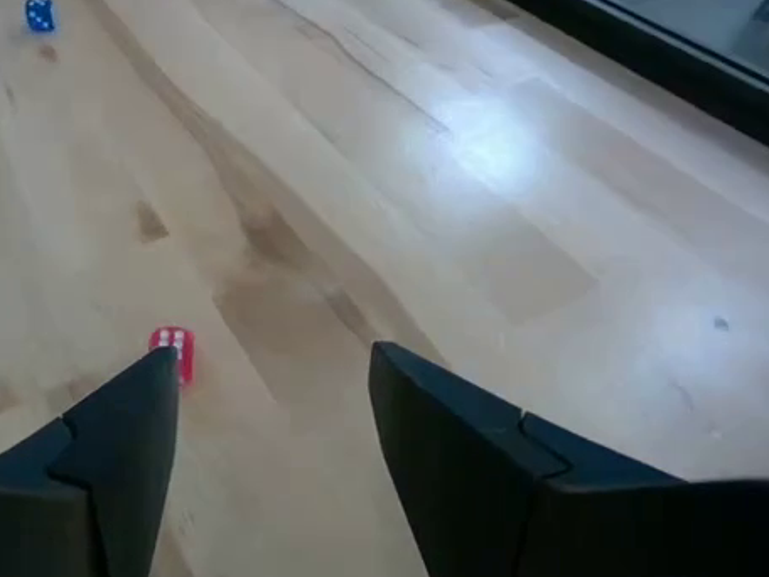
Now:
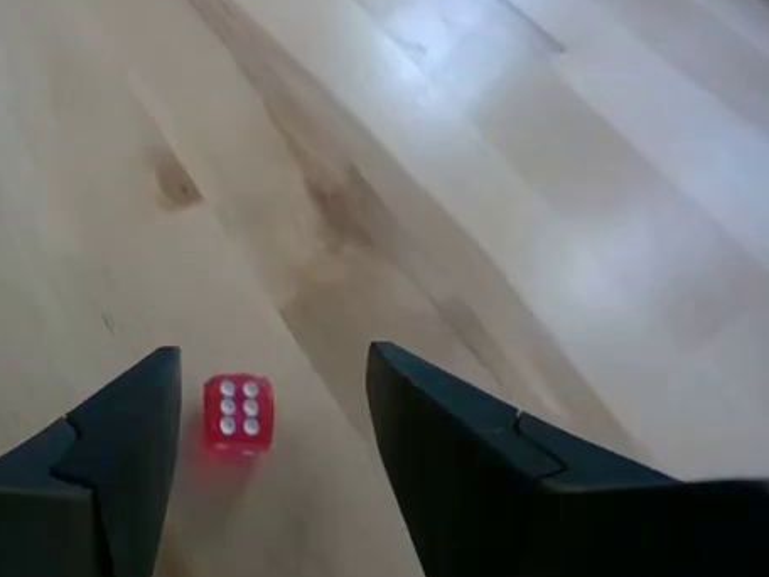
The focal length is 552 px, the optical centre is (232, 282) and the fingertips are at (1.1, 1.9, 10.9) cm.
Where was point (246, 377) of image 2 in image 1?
[178, 328]
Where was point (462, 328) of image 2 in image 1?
[345, 313]
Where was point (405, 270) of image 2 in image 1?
[307, 277]
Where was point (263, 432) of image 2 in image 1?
[185, 363]
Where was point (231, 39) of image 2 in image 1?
[200, 135]
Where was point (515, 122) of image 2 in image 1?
[408, 185]
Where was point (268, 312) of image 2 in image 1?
[206, 301]
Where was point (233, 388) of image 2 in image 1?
[168, 334]
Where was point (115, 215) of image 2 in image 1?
[108, 244]
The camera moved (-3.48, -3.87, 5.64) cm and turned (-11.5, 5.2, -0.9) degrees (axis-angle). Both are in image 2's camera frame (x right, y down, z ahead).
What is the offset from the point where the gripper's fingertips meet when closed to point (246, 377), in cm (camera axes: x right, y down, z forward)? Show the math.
In image 1: (178, 328)
Lens distortion: small
Without the rotation = (178, 328) rotated by (11.5, -5.2, 0.9) degrees = (127, 215)
Disparity in y = 215 − 377 = -162 px
Pixels from centre = 215 − 282 = -67 px
Depth = (focal length × move down − pixels from centre × move ahead) ÷ disparity = (552 × (-3.87) − (-67) × 5.64) ÷ (-162) = (-2136.24 − (-377.88)) ÷ (-162) = -1758.36 ÷ (-162) = 10.9 cm
Right of the camera = (x − centre x) × depth ÷ focal length = (246 − 232) × 10.9 ÷ 552 = 0.3 cm
Down from the camera = (y − centre y) × depth ÷ focal length = (377 − 282) × 10.9 ÷ 552 = 1.9 cm
Offset = (right, down, depth) − fingertips = (0.3, 1.9, 10.9) − (1.1, 1.9, 10.9) = (-0.8, 0.0, 0.0) cm
Between the fingers? yes
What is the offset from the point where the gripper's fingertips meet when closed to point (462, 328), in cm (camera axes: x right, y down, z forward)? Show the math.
In image 1: (345, 313)
Lens distortion: small
Without the rotation = (345, 313) rotated by (11.5, -5.2, 0.9) degrees = (295, 203)
Disparity in x = 295 − 462 = -167 px
Pixels from centre = 295 − 232 = 63 px
Depth = (focal length × move right − pixels from centre × move ahead) ÷ disparity = (552 × (-3.48) − 63 × 5.64) ÷ (-167) = (-1920.96 − 355.32) ÷ (-167) = -2276.28 ÷ (-167) = 13.6 cm
Right of the camera = (x − centre x) × depth ÷ focal length = (462 − 232) × 13.6 ÷ 552 = 5.7 cm
Down from the camera = (y − centre y) × depth ÷ focal length = (328 − 282) × 13.6 ÷ 552 = 1.1 cm
Offset = (right, down, depth) − fingertips = (5.7, 1.1, 13.6) − (1.1, 1.9, 10.9) = (4.6, -0.8, 2.7) cm
Between the fingers? no
